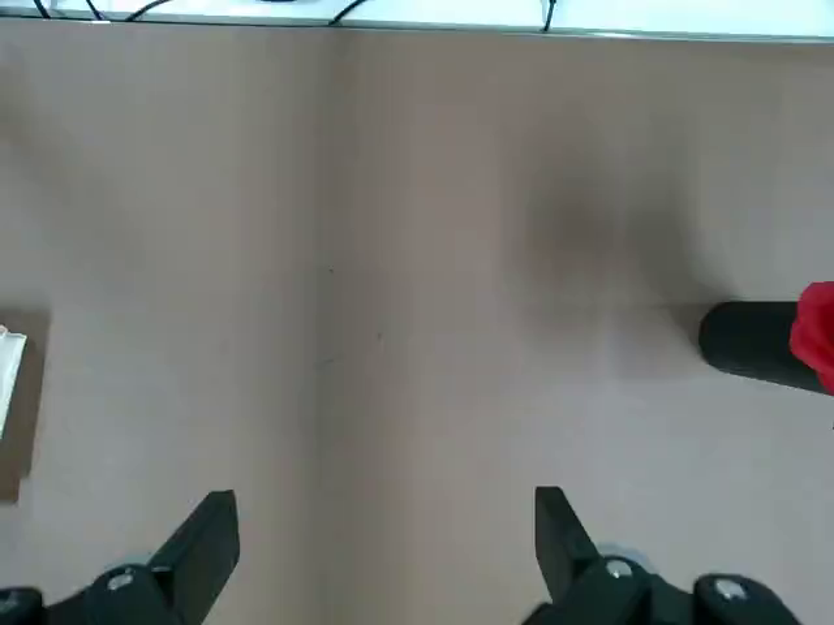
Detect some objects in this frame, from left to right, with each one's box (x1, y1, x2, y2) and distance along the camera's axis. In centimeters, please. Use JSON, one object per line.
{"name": "white plastic object", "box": [0, 326, 26, 438], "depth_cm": 59.9}
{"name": "black cylindrical container", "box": [698, 302, 827, 395], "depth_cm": 54.8}

